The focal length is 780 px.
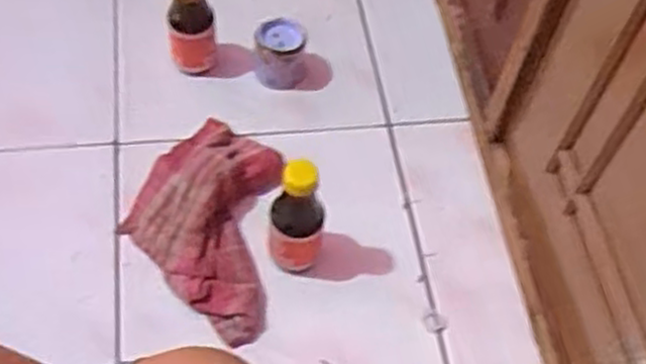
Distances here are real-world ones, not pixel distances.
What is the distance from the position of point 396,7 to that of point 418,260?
63.4 centimetres

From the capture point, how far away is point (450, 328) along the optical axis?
30.19 inches

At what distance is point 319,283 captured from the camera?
792 mm

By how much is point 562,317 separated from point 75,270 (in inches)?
19.48

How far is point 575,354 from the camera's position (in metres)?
0.728

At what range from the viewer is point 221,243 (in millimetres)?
784

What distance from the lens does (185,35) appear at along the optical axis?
91.7cm

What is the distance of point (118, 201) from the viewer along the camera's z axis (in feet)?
2.716

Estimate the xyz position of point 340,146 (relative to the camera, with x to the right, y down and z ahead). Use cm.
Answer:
(2.0, -4.1, 90.0)

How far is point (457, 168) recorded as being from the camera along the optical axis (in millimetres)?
884

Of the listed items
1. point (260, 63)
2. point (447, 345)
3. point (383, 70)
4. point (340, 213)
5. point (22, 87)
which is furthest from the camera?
point (383, 70)

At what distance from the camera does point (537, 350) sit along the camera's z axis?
0.757 meters

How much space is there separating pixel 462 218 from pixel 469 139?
0.380ft

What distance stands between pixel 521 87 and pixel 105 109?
1.961ft

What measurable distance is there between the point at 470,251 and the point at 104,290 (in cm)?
38.2

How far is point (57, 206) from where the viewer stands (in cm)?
84.5

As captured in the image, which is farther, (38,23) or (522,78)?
(38,23)

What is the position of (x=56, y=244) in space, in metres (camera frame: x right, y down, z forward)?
(-0.286, 0.066, 0.829)

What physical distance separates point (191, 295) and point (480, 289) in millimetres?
289

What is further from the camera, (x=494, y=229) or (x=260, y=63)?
(x=260, y=63)

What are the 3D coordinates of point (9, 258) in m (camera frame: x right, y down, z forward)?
(-0.338, 0.082, 0.835)

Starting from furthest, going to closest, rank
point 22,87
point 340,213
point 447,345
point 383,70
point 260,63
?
1. point 383,70
2. point 22,87
3. point 260,63
4. point 340,213
5. point 447,345
